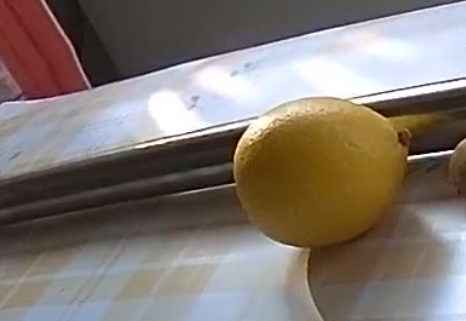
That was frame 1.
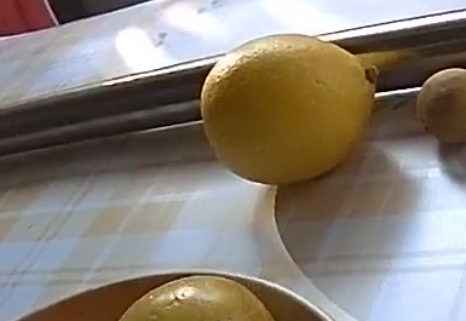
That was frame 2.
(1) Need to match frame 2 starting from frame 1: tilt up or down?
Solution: down
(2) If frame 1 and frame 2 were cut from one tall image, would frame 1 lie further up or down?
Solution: up
